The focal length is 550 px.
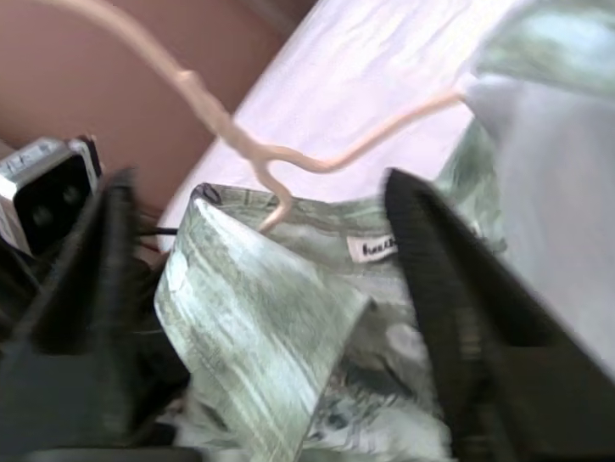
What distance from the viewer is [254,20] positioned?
162.9 centimetres

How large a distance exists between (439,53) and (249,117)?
354 mm

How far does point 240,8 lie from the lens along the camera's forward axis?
1586 mm

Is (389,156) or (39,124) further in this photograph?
(39,124)

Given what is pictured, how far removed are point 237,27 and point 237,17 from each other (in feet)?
0.098

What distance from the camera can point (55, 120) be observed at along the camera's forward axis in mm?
1423

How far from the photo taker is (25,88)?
4.433ft

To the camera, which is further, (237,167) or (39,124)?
(39,124)

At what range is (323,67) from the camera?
2.771 feet

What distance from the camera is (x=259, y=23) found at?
1.640 m

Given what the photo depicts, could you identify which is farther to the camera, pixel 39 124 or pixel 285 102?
pixel 39 124

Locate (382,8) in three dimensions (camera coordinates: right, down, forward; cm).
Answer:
(10.7, -32.7, 80.8)

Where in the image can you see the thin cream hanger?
[196, 88]

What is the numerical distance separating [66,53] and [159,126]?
0.356 meters

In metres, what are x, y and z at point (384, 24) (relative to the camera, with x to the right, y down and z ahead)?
(0.107, -0.297, 0.791)

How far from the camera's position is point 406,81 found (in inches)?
28.19

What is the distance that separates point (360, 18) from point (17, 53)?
0.950m

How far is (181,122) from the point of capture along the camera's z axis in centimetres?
166.2
